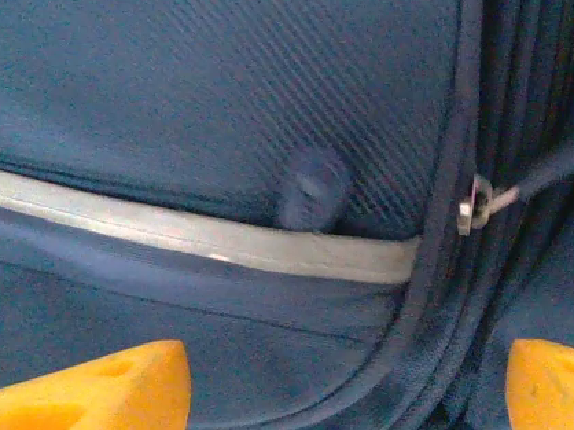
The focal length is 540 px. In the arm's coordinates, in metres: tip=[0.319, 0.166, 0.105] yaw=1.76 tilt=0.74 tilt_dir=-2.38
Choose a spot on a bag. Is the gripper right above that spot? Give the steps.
Bag: at (352, 110)
Spot straight below the gripper: (432, 328)
Offset right in the image ~ -0.009 m
Offset up in the image ~ 0.052 m
Image right, in the arm's axes = (cos(yaw), sin(yaw)) = (cos(1.76), sin(1.76)) = (-0.188, 0.982)
Image up, in the arm's axes = (-sin(yaw), cos(yaw)) = (-0.982, -0.188)
Move = offset right * image right + offset up * image up = -0.009 * (-0.188, 0.982) + 0.052 * (-0.982, -0.188) = (-0.049, -0.019) m
Target = tip + move = (0.319, 0.166) + (-0.049, -0.019) = (0.270, 0.147) m
Distance to move = sqrt((-0.049)**2 + (-0.019)**2) = 0.053 m
Lined up (within 0.02 m)? 0.053 >= 0.02, so no
